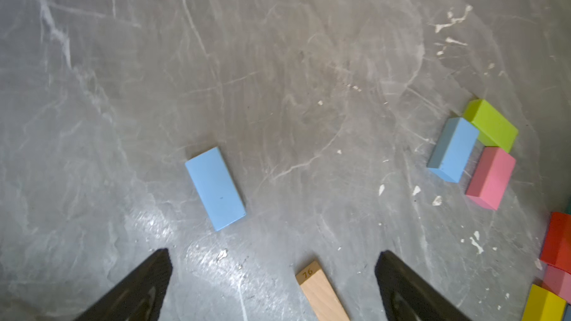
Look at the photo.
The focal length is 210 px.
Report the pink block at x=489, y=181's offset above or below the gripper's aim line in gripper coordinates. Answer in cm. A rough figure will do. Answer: 5 cm down
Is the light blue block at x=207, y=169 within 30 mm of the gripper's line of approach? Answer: no
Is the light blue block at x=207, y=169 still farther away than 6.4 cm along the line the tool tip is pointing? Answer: yes
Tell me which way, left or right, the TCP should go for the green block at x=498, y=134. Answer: right
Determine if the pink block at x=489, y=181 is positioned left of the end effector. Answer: no
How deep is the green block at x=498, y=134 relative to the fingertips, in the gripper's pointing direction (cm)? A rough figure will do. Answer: approximately 15 cm
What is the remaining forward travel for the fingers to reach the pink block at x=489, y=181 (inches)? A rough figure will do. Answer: approximately 5 in
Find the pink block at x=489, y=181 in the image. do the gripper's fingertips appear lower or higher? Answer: lower
